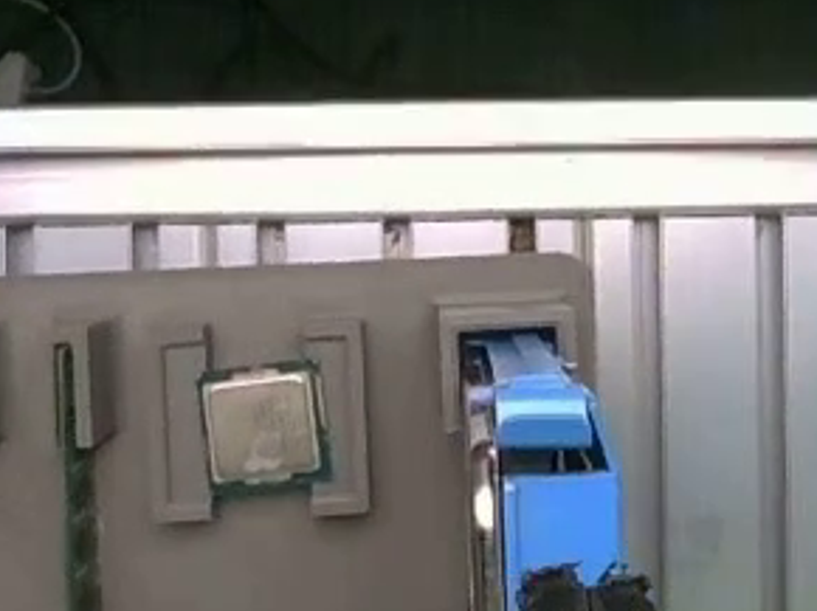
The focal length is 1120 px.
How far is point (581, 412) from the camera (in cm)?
19.6
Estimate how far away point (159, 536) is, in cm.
34.1
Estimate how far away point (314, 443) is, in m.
0.333
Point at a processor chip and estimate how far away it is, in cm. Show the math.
Position in the image: (263, 412)
Edges: (207, 433), (322, 421)
Apparent size = √((322 - 207)² + (433 - 421)²) = 116 px
Real size ≈ 3.4 cm
Depth = focal length · real size / apparent size = 1120 · 3.4 / 116 = 32.8 cm
